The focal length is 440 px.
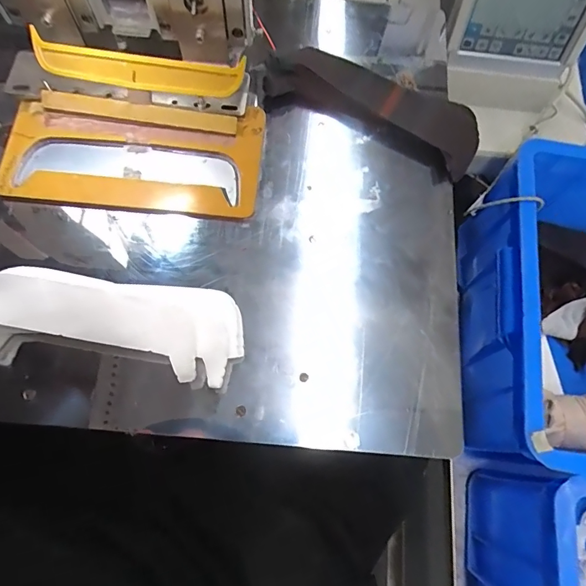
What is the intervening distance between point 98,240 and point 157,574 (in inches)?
14.42

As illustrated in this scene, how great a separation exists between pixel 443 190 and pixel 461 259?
282mm

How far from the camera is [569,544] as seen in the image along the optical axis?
382 millimetres

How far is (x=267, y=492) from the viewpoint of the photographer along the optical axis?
0.43 metres

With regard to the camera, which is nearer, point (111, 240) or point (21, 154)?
point (21, 154)

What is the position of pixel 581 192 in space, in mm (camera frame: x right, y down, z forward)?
(368, -128, 558)

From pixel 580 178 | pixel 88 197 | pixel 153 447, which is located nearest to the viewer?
pixel 153 447

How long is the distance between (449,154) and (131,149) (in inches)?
11.37

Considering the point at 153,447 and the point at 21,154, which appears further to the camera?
the point at 21,154

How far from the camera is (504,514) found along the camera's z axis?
508 mm

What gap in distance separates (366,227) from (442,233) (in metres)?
0.07

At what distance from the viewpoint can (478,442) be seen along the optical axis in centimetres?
52.3

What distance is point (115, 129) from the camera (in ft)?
1.32

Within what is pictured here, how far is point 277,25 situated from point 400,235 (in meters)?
0.32

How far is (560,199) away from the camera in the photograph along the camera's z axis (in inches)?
22.48

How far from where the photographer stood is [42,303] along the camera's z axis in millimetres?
318

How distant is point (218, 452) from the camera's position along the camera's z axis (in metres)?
0.33

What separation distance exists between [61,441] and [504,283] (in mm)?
452

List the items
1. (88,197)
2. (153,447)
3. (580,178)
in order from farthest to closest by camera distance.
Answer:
(580,178) → (88,197) → (153,447)

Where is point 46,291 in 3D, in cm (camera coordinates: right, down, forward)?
(-18.1, -0.1, 32.1)

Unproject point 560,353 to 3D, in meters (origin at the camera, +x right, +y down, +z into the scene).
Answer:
(0.381, 0.086, 0.625)

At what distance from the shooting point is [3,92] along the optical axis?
1.320 ft

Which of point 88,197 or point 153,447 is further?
point 88,197
